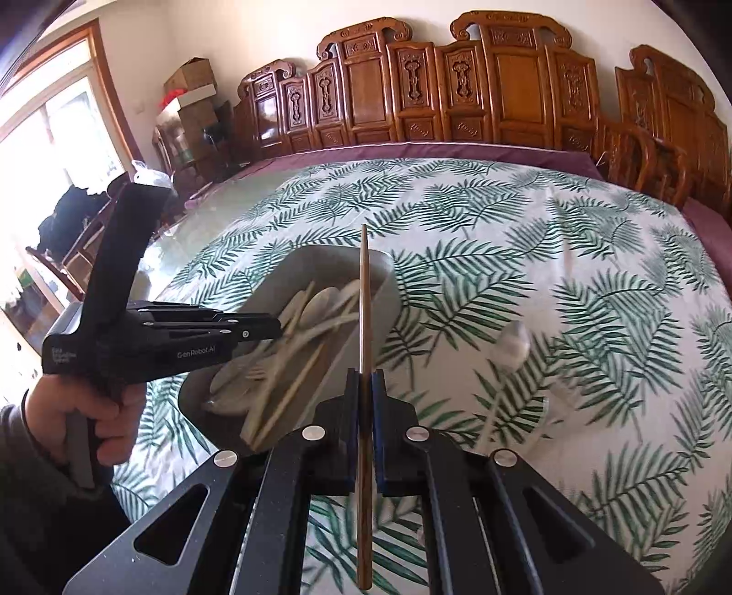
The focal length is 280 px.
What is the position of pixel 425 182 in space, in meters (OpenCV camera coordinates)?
(0.112, -0.232, 0.471)

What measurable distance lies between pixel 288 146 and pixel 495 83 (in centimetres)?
119.5

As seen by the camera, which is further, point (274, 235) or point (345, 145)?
point (345, 145)

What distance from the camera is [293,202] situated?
545mm

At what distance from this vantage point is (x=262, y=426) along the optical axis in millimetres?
200

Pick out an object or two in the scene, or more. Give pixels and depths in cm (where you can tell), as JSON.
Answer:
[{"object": "tray", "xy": [389, 279], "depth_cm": 22.8}, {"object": "brown wooden chopstick", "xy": [364, 293]}]

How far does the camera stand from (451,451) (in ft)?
0.232

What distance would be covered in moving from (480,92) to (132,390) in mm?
1329

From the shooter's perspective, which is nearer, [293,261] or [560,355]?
[560,355]

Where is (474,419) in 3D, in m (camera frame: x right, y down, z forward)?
(0.080, 0.080, 0.183)

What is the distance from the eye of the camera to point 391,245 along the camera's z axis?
35.2 cm

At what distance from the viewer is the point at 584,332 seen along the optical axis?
0.201 m

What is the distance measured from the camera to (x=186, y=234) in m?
0.618

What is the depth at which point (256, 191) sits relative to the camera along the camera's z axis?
683 mm

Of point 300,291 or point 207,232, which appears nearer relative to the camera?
point 300,291

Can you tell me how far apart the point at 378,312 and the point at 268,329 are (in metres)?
0.088

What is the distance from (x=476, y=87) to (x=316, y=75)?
837 mm

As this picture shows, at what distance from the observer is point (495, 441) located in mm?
167
